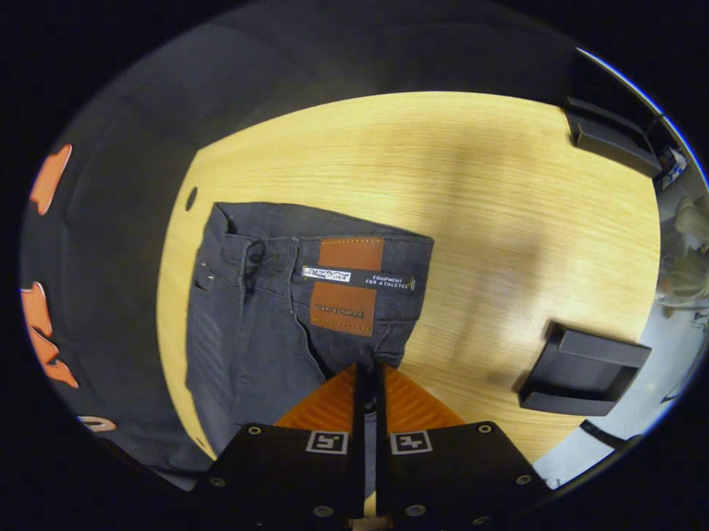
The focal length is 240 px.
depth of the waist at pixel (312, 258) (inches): 6.4
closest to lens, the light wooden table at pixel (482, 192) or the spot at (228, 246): light wooden table at pixel (482, 192)
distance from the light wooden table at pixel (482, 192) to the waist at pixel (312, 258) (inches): 4.9
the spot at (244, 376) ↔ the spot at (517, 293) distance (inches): 9.6
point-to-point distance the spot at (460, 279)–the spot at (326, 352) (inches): 4.0
